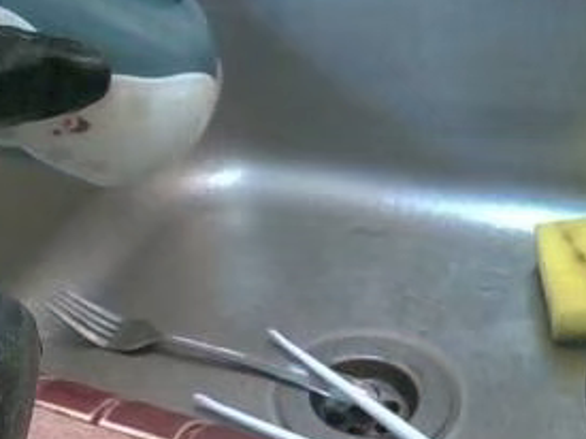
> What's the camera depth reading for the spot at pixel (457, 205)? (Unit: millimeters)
493
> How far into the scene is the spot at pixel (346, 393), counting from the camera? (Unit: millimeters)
406
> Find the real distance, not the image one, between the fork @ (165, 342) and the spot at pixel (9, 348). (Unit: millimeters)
362
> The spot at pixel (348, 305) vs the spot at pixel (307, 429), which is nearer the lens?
spot at pixel (307, 429)
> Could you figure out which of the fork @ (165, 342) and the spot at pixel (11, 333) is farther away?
fork @ (165, 342)
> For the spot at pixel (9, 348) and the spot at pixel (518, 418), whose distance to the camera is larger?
spot at pixel (518, 418)
